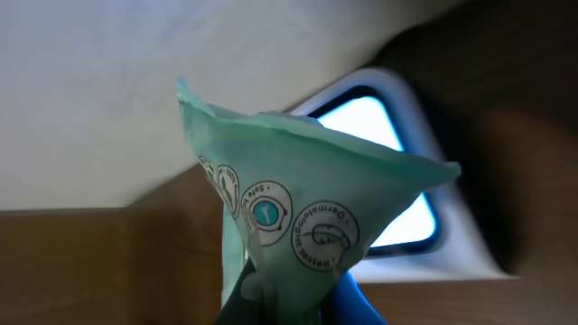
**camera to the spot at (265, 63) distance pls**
22.9 centimeters

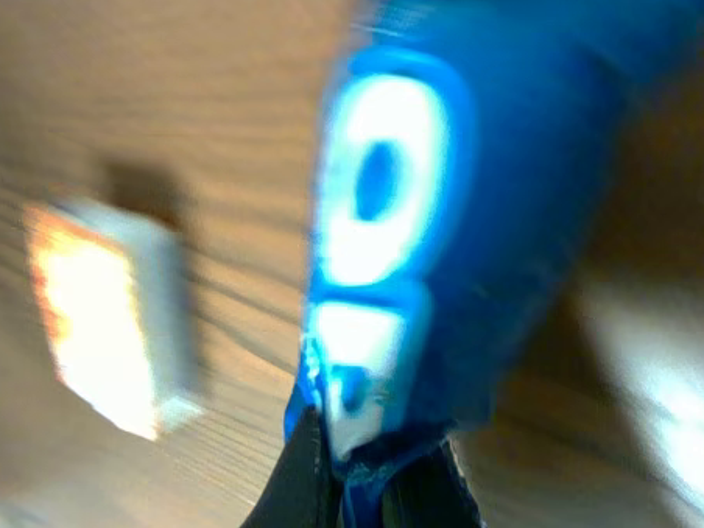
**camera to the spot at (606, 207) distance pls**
10.0 centimeters

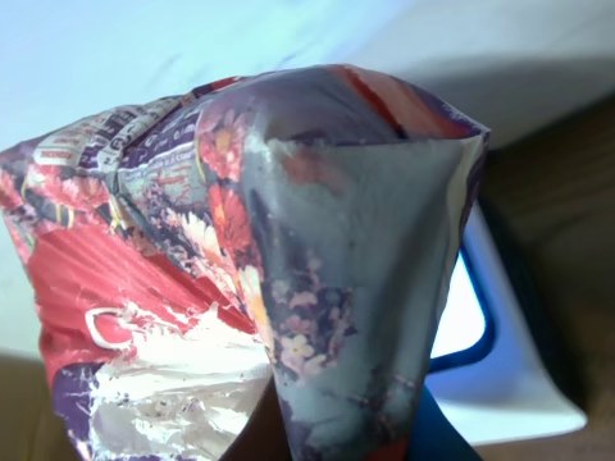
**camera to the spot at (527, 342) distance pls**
16.0 centimeters

